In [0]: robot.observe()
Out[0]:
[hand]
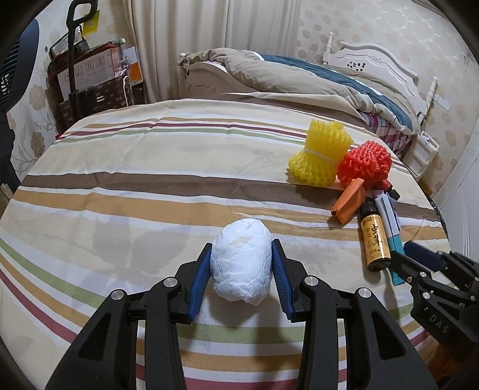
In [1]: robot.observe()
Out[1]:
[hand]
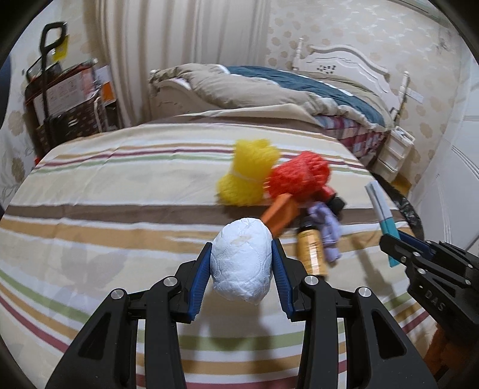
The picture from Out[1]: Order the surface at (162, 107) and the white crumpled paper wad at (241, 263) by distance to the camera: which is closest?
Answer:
white crumpled paper wad at (241, 263)
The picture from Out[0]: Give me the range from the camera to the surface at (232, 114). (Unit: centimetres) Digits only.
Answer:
29.5
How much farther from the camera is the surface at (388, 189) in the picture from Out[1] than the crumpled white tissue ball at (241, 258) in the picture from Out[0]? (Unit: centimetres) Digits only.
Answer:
33.1
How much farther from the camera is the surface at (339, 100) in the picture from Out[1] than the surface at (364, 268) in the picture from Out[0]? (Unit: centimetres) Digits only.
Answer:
52.6
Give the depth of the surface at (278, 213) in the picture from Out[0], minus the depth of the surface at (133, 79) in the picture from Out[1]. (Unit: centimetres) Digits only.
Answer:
-108.3
